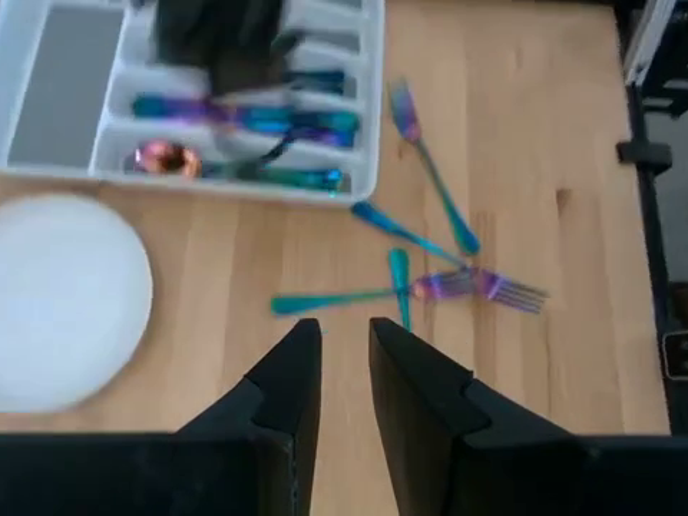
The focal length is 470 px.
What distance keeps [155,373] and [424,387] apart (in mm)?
393

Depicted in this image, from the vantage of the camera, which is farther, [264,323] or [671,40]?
[671,40]

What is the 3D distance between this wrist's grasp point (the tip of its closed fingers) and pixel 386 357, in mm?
21

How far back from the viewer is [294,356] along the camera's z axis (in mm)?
82

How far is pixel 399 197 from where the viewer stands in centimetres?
48.8

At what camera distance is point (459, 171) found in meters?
0.505

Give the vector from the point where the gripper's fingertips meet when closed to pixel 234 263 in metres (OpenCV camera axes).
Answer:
(-0.109, -0.015, 0.336)

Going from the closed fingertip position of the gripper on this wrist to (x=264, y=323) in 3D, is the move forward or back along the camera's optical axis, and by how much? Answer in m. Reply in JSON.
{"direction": "forward", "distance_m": 0.325}

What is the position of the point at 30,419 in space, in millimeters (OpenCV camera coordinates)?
(-275, 142, 384)

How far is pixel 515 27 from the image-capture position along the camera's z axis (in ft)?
1.855

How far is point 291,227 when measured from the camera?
0.464 meters

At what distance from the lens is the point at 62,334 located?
0.400 meters

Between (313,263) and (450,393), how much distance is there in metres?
0.389

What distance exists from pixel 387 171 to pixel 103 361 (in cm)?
33.1

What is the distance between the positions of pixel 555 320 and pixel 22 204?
526 mm

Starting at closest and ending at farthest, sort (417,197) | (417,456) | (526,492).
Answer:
(526,492), (417,456), (417,197)

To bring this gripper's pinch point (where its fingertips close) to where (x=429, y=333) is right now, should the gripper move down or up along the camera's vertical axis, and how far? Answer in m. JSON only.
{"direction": "down", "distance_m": 0.052}

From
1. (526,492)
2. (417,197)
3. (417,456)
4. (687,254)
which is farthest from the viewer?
(687,254)

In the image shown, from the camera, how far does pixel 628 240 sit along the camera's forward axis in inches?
19.88

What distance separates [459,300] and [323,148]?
0.203 m

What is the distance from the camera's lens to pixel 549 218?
50.1cm

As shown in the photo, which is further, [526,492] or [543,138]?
[543,138]

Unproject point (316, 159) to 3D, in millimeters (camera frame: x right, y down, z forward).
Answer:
(-29, -100, 474)

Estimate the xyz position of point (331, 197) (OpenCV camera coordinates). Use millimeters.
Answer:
(-12, -56, 431)

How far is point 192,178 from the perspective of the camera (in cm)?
44.6

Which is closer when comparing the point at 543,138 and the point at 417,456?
the point at 417,456

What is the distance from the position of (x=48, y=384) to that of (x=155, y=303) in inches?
4.42
